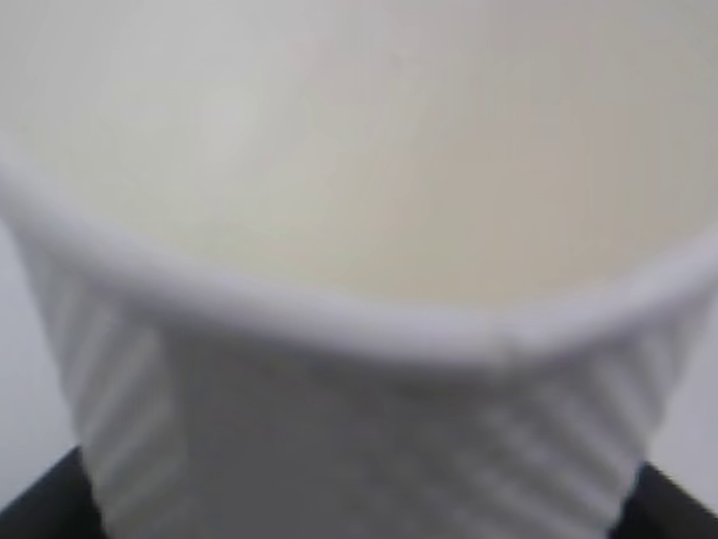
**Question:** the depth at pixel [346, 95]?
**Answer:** 0.120 m.

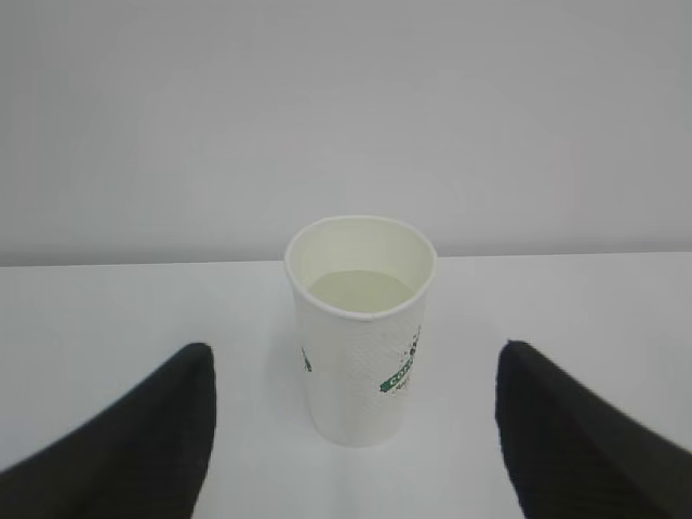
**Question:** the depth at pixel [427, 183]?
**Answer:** 0.462 m.

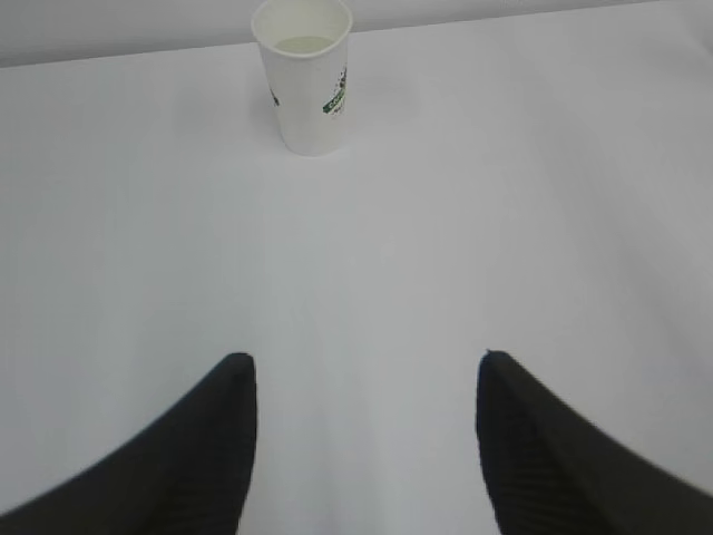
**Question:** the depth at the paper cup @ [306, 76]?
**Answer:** 0.425 m.

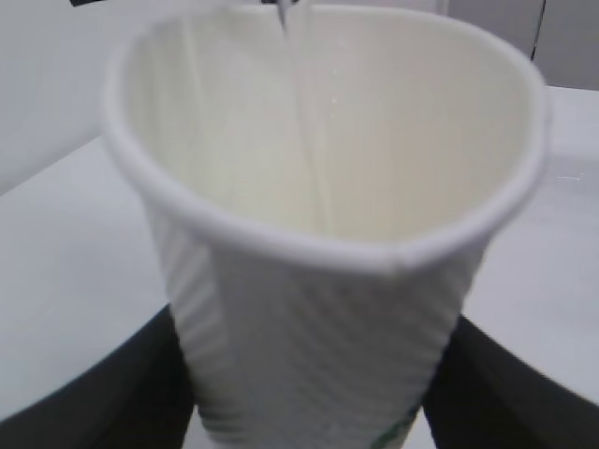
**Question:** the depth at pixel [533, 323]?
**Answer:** 0.277 m.

